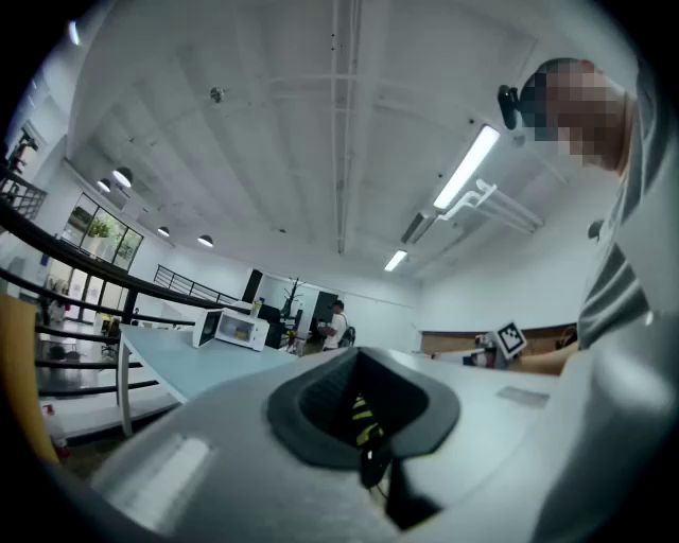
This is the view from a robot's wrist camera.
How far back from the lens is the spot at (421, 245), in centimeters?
296.8 cm.
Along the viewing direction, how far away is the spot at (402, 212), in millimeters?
3202 mm.
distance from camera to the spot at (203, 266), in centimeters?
529.3 cm.
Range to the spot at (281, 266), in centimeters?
549.4 cm.
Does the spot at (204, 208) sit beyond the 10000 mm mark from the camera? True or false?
False.
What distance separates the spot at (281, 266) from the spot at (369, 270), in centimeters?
313.1 cm.
